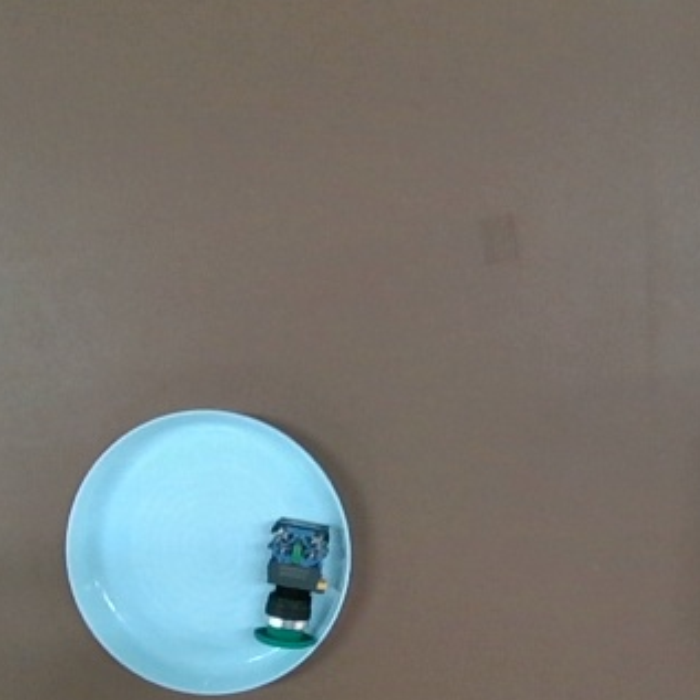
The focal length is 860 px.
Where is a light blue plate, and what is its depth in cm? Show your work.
Pixel: (177, 511)
Opposite edges: (208, 411), (208, 694)
Apparent size = 694 - 411 = 283 px
True size ~ 18.3 cm
Depth = focal length * true size / apparent size = 860 * 18.3 / 283 = 55.6 cm
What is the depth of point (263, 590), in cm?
56.4
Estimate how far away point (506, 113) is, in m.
0.537
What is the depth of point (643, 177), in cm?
53.6
